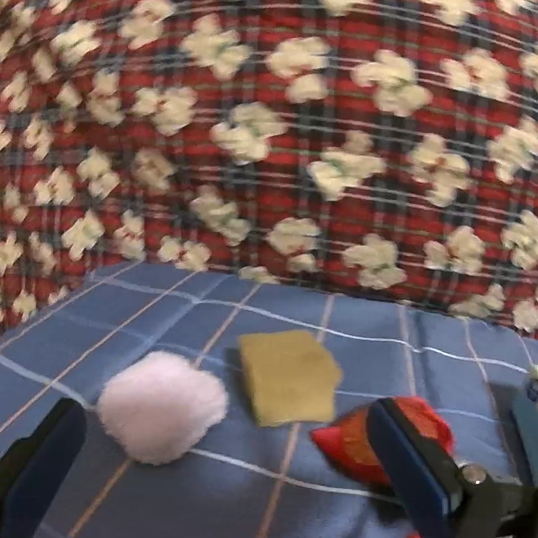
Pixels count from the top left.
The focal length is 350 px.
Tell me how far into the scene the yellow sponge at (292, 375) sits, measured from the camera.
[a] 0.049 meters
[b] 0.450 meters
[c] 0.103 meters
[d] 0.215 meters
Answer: d
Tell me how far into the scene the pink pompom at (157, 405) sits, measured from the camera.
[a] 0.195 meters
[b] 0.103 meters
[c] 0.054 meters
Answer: a
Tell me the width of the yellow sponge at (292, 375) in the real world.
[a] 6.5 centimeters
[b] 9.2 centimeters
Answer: a
